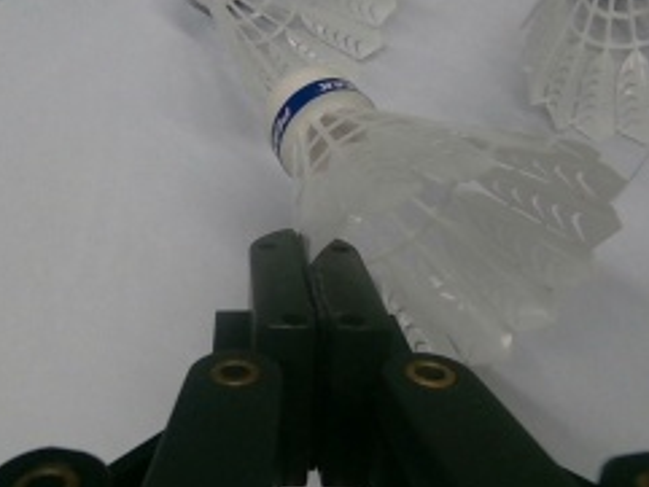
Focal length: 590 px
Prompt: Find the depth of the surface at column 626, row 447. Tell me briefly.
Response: I'd estimate 14.4 centimeters.

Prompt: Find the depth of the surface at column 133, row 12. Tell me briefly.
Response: I'd estimate 22.3 centimeters.

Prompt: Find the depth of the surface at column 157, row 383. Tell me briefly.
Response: I'd estimate 15.6 centimeters.

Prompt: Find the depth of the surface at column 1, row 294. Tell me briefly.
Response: I'd estimate 17.2 centimeters.

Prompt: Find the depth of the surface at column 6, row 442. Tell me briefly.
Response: I'd estimate 15.1 centimeters.

